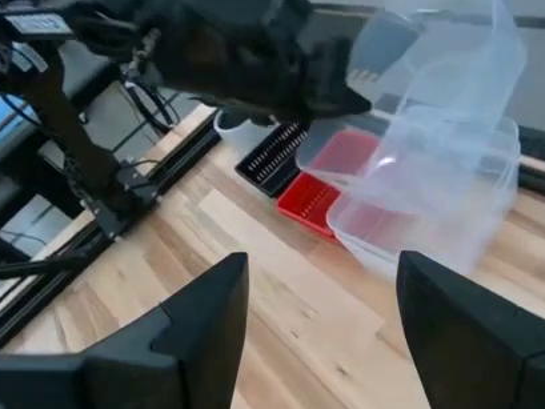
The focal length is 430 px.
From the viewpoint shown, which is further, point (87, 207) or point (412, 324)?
point (87, 207)

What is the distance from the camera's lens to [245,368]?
21.19 inches

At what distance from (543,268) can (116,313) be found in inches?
24.42

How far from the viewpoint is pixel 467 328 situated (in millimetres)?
71

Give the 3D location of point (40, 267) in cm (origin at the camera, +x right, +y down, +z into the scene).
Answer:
(-42.9, 11.6, 81.1)

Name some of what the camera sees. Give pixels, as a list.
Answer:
- basket [445,48]

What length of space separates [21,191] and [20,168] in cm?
6.3

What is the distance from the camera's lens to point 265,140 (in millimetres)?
726

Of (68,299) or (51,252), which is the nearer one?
(68,299)

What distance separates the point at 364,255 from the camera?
47.9 centimetres

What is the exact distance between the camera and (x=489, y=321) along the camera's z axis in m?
0.068

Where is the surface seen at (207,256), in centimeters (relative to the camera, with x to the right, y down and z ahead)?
(-10.4, 8.3, 70.3)

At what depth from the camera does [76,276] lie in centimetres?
85.3

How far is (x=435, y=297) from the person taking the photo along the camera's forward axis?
82 mm

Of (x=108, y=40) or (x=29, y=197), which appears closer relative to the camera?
(x=108, y=40)

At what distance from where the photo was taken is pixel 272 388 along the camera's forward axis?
1.656 feet

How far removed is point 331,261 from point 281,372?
6.01 inches

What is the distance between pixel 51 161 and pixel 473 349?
4.271ft
